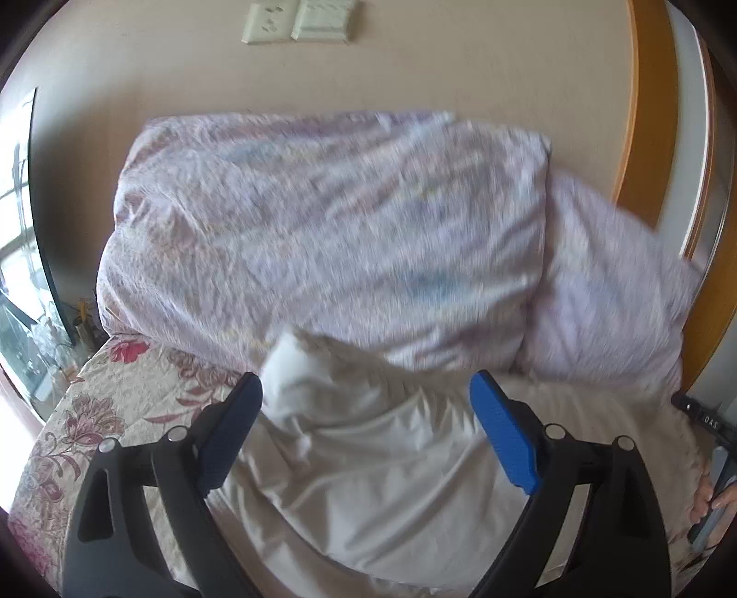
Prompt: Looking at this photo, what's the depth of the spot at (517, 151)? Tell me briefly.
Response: Roughly 29.6 centimetres from the viewpoint.

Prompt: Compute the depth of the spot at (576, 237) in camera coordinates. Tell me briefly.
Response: Roughly 29.6 centimetres from the viewpoint.

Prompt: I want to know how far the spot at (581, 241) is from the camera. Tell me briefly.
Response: Its depth is about 29.2 centimetres.

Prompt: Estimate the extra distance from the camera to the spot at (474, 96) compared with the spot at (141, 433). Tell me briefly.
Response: 10.7 centimetres, approximately.

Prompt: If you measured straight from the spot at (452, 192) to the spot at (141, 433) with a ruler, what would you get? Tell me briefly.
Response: Around 43.0 centimetres.

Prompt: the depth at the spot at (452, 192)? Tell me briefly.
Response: Maybe 27.8 centimetres.

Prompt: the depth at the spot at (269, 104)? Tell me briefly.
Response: Close to 33.5 centimetres.

